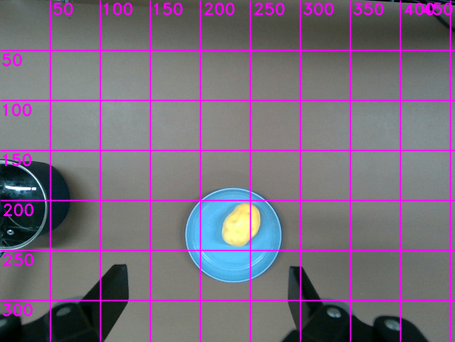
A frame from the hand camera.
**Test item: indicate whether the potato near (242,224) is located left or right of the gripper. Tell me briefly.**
Right for the potato near (242,224).

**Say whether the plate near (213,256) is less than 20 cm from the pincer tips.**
no

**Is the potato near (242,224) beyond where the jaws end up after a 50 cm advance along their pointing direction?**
no

